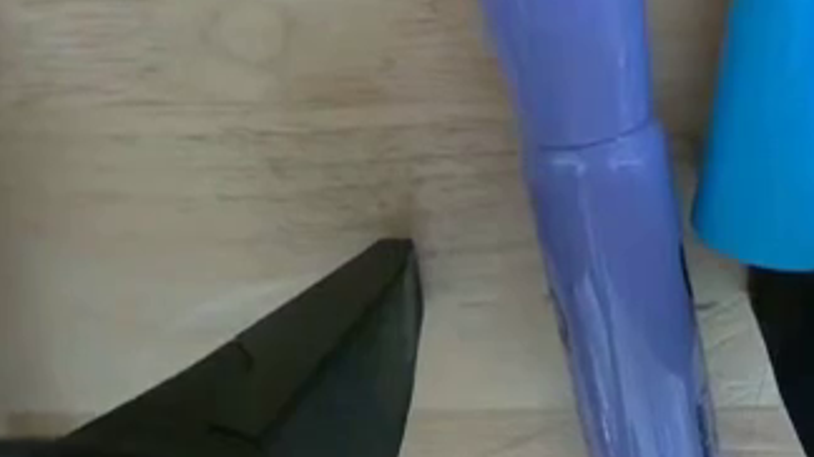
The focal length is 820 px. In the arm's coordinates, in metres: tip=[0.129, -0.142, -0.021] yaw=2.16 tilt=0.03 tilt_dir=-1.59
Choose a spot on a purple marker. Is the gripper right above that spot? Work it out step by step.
Purple marker: at (591, 199)
Spot straight below the gripper: (579, 257)
Offset right in the picture ≈ -0.001 m
Offset up in the picture ≈ 0.020 m
Picture right, in the arm's axes = (cos(yaw), sin(yaw)) = (cos(2.16), sin(2.16)) = (-0.556, 0.831)
Picture up, in the arm's axes = (-sin(yaw), cos(yaw)) = (-0.831, -0.556)
Move = offset right · picture right + offset up · picture up = -0.001 · (-0.556, 0.831) + 0.020 · (-0.831, -0.556) = (-0.016, -0.012) m
Target = tip + move = (0.129, -0.142) + (-0.016, -0.012) = (0.113, -0.154) m
Distance to move = √((-0.016)² + (-0.012)²) = 0.02000 m
Lined up (within 0.02 m)? 0.02000 ≥ 0.02, so no
